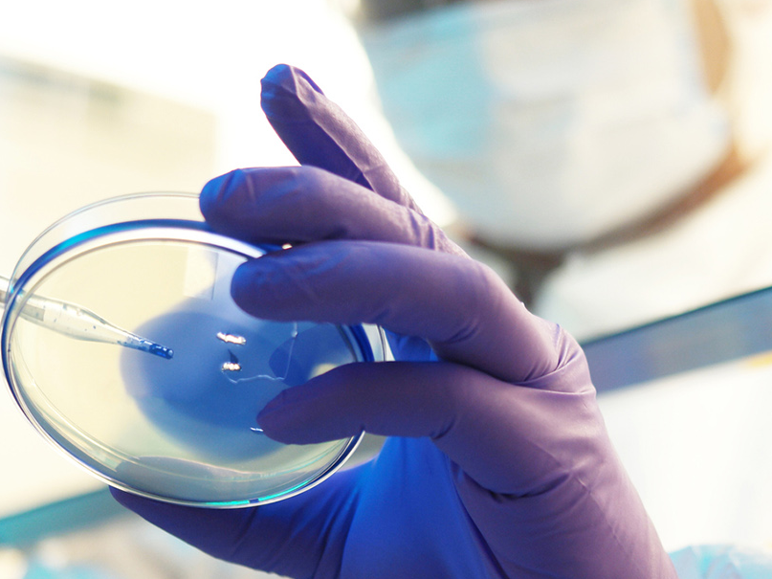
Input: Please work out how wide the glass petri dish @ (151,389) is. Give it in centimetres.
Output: Around 8.2 cm.
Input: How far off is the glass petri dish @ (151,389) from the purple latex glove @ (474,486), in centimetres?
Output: Around 7.7 cm.
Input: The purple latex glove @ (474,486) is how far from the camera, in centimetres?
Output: Around 29.6 cm.
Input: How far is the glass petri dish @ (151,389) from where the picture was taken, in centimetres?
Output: Around 27.3 cm.
